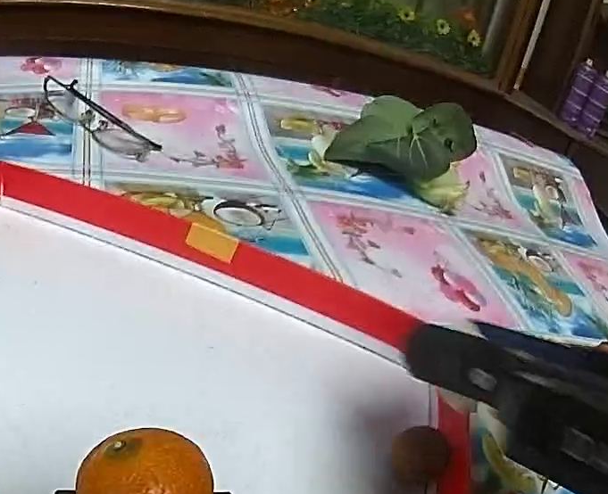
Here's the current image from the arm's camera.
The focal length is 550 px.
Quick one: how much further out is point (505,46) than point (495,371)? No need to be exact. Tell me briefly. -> 122 centimetres, approximately.
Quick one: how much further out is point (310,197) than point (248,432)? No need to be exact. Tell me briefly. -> 20 centimetres, approximately.
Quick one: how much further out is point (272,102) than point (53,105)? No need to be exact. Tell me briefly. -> 10 centimetres, approximately.
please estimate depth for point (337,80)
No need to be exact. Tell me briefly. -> Roughly 127 centimetres from the viewpoint.
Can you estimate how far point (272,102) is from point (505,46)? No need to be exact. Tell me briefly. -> That's roughly 115 centimetres.
